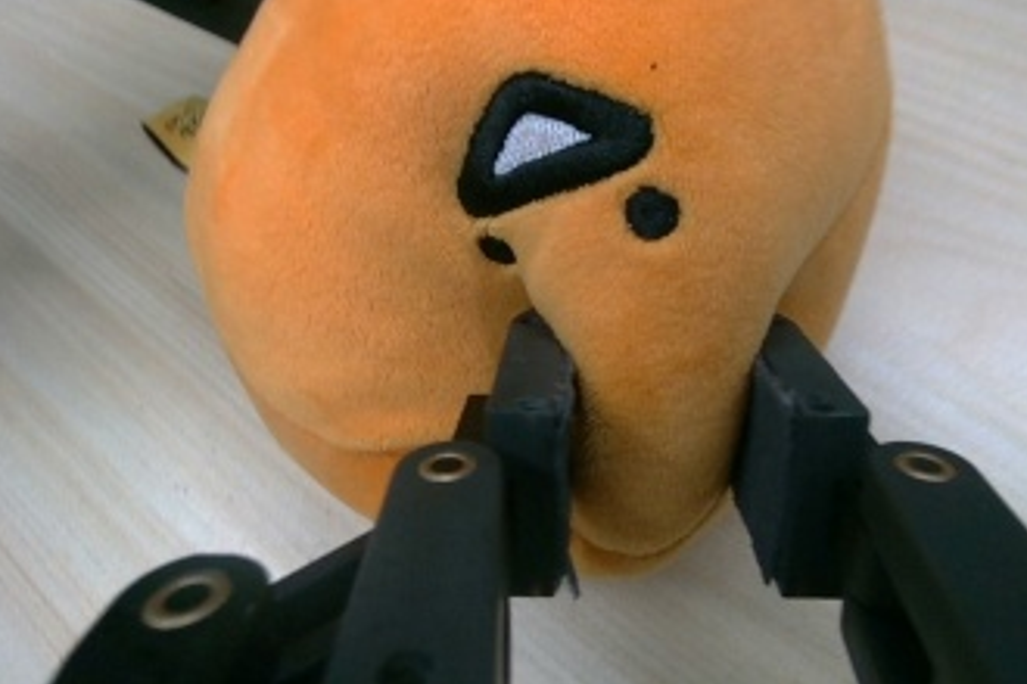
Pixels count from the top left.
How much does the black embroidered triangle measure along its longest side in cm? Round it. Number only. 2
